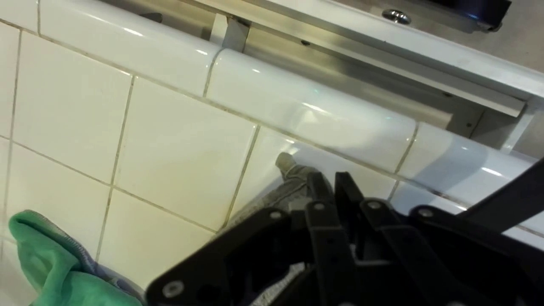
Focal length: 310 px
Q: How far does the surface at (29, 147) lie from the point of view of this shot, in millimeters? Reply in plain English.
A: Somewhere near 299 mm.
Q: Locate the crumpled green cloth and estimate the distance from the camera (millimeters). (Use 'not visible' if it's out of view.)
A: (64, 268), 290 mm
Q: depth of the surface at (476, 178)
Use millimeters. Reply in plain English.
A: 223 mm.
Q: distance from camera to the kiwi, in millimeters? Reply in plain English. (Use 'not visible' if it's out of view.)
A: not visible
